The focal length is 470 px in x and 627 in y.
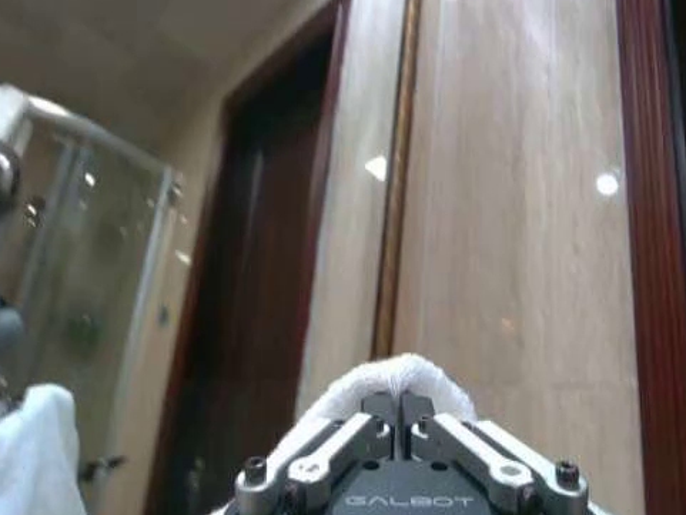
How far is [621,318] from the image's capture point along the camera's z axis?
581mm

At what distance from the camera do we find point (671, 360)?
20.07 inches

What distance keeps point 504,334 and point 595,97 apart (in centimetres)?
30.9

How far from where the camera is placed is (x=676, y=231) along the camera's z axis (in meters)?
0.542

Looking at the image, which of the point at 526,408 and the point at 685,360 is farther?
the point at 526,408

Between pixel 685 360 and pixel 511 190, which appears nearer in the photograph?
pixel 685 360

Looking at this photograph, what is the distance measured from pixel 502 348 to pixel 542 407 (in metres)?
0.091

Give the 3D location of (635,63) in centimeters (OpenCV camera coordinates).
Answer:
(41.4, -20.6, 62.9)

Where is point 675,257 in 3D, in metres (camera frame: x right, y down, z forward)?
(0.403, 0.000, 0.536)

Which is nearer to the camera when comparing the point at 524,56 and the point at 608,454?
the point at 608,454

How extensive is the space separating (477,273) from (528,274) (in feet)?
0.294

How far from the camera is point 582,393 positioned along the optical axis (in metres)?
0.591

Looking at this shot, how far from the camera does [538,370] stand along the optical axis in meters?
0.642

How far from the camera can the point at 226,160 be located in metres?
1.567

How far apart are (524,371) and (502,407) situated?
5.0cm

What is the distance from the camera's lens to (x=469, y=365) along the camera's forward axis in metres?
0.721

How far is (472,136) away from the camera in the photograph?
33.39 inches

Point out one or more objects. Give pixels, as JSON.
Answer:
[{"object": "towel", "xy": [401, 373]}]
